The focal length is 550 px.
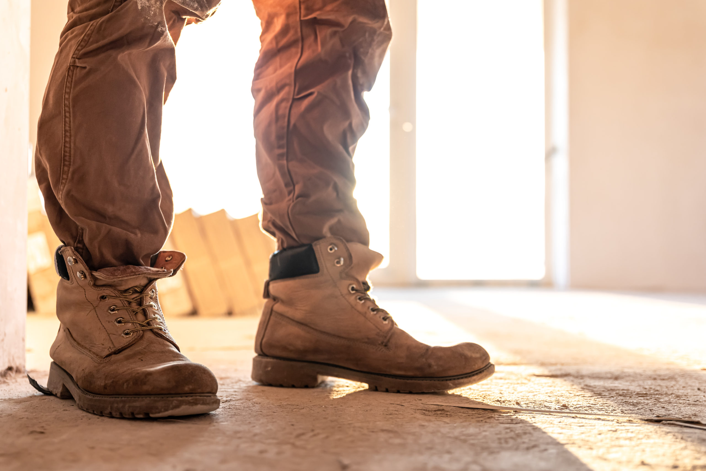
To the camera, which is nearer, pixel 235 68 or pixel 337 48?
pixel 337 48

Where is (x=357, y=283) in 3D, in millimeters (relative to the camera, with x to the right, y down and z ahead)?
(7, 73, 842)

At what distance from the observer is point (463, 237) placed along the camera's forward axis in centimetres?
416

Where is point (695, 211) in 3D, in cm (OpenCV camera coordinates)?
(239, -17, 386)

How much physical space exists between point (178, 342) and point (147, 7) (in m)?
0.93

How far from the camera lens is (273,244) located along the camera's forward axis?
2252mm

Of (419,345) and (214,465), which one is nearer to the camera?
(214,465)

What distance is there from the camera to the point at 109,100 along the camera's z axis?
644mm

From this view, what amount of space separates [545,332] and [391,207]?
8.10 ft

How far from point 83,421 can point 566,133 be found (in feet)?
13.5

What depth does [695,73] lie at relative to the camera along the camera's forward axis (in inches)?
154

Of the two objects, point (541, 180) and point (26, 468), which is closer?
point (26, 468)

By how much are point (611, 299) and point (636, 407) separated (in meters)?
2.49

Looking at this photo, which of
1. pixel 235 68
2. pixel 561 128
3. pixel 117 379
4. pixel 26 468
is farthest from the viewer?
pixel 561 128

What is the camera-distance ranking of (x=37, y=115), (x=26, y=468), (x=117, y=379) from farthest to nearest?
(x=37, y=115)
(x=117, y=379)
(x=26, y=468)

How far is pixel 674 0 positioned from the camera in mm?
3969

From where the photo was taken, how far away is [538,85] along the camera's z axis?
4.40 meters

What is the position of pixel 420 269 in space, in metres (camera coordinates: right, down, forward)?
(0.51, 0.26, 4.18)

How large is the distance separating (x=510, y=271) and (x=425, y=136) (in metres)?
1.23

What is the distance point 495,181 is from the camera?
14.0 ft

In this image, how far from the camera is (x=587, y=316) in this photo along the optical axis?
6.76 ft

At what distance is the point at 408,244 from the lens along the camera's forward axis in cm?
412

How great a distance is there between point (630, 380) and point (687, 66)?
12.8ft
